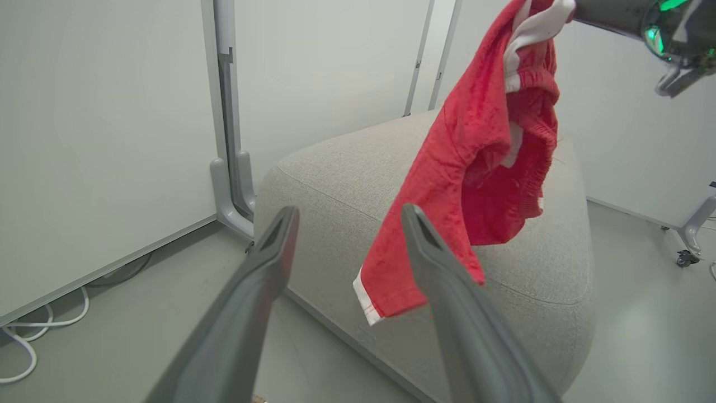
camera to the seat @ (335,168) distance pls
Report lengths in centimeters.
47.7 centimeters
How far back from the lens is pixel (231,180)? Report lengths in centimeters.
78.3 centimeters
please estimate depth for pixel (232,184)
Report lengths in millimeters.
790 millimeters
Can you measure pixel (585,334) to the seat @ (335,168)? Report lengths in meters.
0.402 meters
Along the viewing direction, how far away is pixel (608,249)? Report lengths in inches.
38.8 inches
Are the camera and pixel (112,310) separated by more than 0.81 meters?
no
